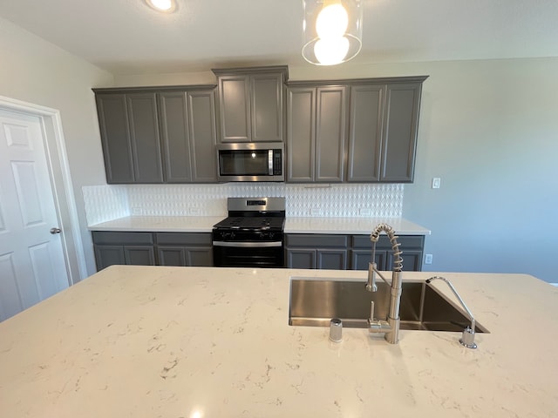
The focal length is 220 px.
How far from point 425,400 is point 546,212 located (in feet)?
11.2

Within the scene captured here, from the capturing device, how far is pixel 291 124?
2.44 metres

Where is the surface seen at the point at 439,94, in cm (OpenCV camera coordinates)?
(181, -129, 252)

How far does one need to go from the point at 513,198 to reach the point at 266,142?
2.95 m

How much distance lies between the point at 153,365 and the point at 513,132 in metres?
3.75

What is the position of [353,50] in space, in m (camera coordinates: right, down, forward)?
(0.38, -0.81, 1.15)

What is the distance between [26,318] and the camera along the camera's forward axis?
2.91ft

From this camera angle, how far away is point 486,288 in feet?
3.61

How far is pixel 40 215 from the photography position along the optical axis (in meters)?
2.09

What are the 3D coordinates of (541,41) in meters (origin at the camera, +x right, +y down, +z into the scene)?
(2.46, -1.57, 2.10)

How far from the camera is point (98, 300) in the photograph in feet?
3.34

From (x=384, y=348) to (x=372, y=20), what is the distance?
229cm

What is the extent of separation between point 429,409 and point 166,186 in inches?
124

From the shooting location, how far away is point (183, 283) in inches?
45.8

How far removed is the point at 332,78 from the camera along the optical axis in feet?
8.54

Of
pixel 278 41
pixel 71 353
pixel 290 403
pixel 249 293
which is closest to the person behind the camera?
pixel 290 403

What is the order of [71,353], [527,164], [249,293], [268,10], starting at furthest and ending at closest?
[527,164] > [268,10] > [249,293] > [71,353]

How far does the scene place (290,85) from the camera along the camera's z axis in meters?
2.37

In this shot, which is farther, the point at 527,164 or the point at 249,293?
the point at 527,164

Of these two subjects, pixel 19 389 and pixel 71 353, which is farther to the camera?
pixel 71 353

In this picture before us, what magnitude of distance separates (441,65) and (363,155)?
4.38 feet

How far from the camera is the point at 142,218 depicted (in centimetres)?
292

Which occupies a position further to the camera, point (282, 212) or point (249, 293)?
point (282, 212)
